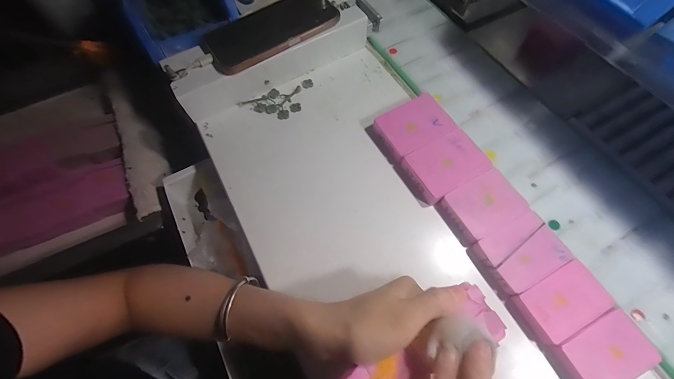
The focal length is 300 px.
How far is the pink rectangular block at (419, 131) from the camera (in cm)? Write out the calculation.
Endpoints: (383, 142), (441, 106)
Actual size ~ 7.8 cm
Apparent size = sqrt((441 - 383)**2 + (142 - 106)**2) = 68 px
Depth = focal length * actual size / apparent size = 300 * 7.8 / 68 = 34.4 cm
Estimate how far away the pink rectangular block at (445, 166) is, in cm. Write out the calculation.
Endpoints: (409, 186), (475, 144)
Actual size ~ 8.5 cm
Apparent size = sqrt((475 - 409)**2 + (186 - 144)**2) = 78 px
Depth = focal length * actual size / apparent size = 300 * 8.5 / 78 = 32.7 cm
